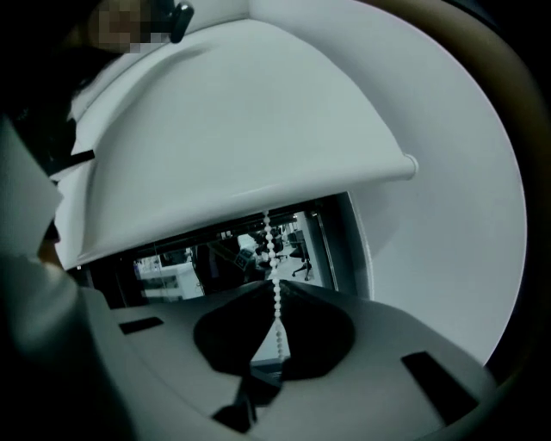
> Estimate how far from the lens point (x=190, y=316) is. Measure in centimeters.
4.1 centimeters
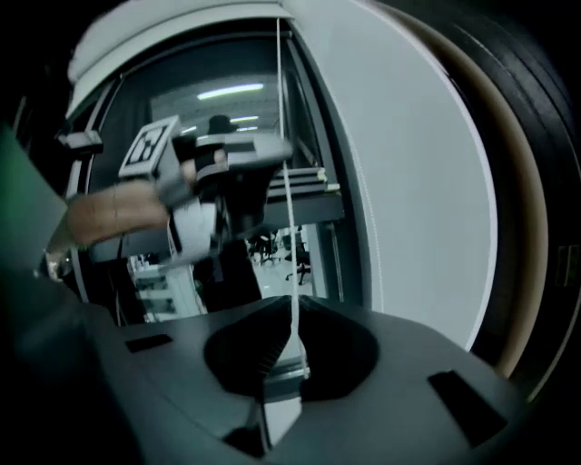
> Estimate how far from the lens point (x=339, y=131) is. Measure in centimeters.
29.3 centimeters
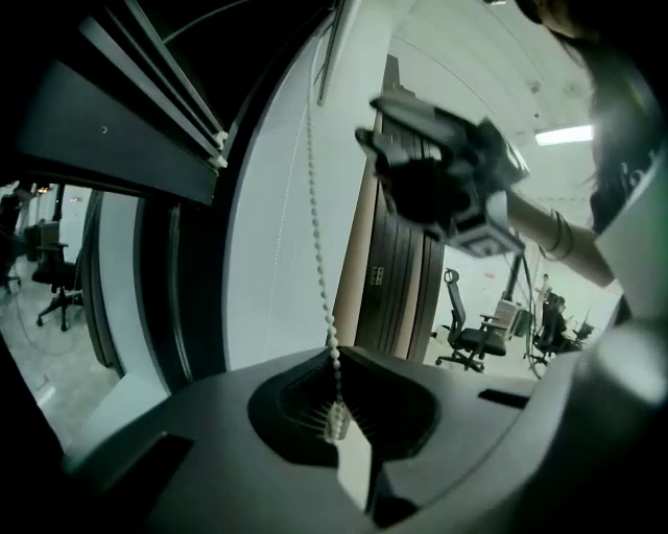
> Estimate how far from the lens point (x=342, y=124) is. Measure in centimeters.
29.2 centimeters
